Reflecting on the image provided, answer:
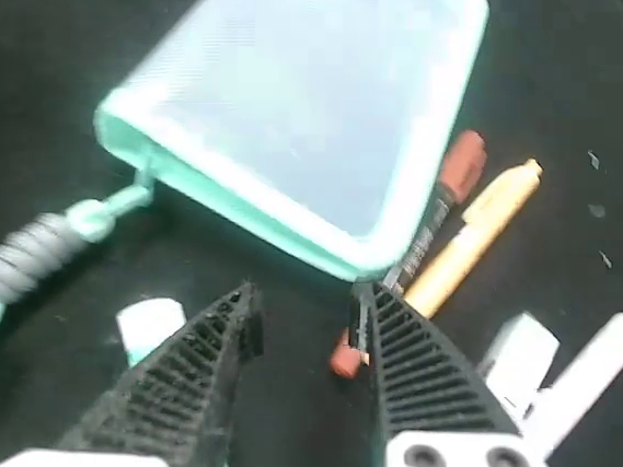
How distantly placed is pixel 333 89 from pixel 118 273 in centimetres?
13.2

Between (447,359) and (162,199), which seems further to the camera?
(162,199)

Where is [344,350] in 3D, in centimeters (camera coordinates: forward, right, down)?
(18.2, 1.2, 4.3)

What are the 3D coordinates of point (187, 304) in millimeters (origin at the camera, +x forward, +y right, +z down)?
(181, -45, 26)

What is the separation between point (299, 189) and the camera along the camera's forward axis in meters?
0.210

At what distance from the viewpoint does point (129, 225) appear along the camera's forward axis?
0.190 m

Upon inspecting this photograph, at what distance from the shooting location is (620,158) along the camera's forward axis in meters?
0.280

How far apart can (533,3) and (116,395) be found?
0.349m

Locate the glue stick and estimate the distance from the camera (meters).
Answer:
(150, 320), 0.162 meters

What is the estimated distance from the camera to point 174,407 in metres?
0.089

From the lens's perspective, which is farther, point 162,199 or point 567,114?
point 567,114

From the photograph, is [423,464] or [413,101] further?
[413,101]

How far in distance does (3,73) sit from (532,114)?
0.261 metres

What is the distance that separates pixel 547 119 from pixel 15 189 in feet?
0.864

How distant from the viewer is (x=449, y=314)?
20.8 cm

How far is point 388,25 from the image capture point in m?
0.272

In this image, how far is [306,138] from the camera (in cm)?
22.4

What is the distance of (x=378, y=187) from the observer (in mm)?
220
